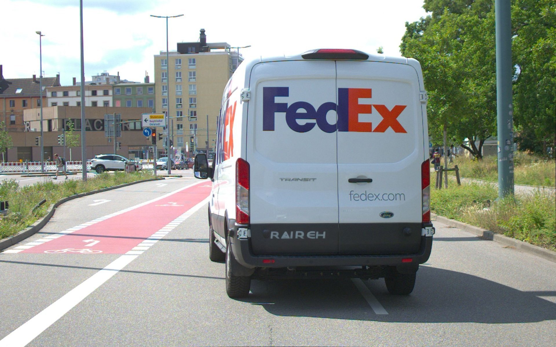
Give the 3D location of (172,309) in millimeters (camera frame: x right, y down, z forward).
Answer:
(-1028, 1370, 9805)

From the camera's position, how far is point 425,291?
33.5 feet

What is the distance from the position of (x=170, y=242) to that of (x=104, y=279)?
5.45 meters

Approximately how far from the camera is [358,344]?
816 cm

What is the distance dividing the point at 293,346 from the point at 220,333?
0.74 m

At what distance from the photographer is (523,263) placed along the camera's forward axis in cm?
1429

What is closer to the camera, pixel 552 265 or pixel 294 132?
pixel 294 132

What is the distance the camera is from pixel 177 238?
18284 mm

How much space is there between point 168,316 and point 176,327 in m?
0.69

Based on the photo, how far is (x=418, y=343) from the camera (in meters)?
8.10

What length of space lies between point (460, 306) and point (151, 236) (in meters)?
9.69

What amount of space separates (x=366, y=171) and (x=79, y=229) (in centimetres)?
1208

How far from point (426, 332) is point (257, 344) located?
1.64 m

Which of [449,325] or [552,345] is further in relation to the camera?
[449,325]

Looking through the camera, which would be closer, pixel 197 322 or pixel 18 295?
pixel 197 322

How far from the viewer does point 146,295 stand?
35.5ft

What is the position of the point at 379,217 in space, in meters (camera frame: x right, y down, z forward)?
(0.97, 0.45, 9.32)

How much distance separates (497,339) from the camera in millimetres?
8329

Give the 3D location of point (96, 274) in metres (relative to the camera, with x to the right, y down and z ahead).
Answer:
(-2.28, 1.32, 12.57)

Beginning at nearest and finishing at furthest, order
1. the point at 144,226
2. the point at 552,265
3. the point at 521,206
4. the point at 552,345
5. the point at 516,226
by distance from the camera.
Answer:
1. the point at 552,345
2. the point at 552,265
3. the point at 516,226
4. the point at 521,206
5. the point at 144,226

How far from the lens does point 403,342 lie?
811 cm

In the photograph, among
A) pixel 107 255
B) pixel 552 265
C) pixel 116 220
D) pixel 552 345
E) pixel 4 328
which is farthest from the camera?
pixel 116 220

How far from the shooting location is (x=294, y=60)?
9.41m
